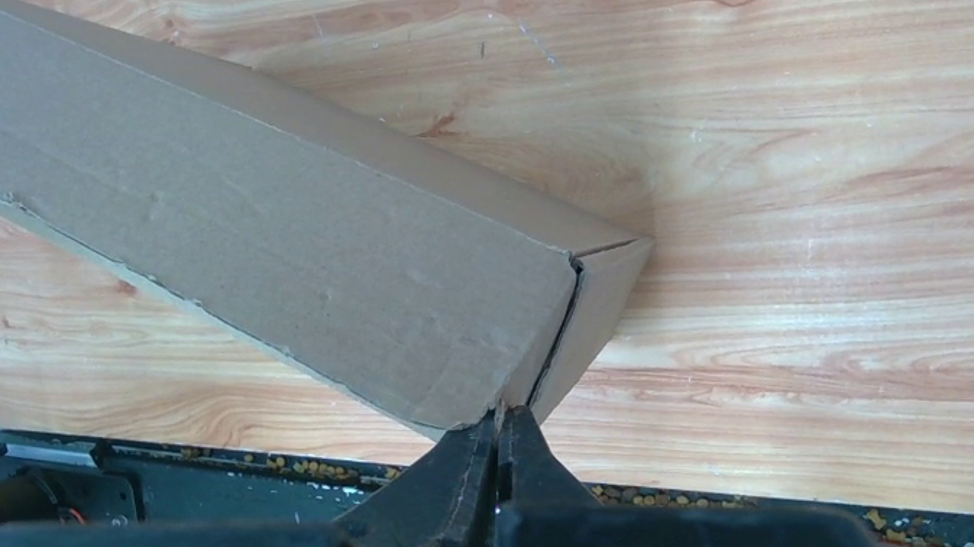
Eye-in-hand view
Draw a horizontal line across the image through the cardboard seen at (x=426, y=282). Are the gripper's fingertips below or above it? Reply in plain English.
The gripper's fingertips appear below the cardboard seen at (x=426, y=282) in the image.
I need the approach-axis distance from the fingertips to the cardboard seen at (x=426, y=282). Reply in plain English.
Around 0.036 m forward.
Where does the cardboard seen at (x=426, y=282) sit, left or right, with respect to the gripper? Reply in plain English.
Hmm, left.
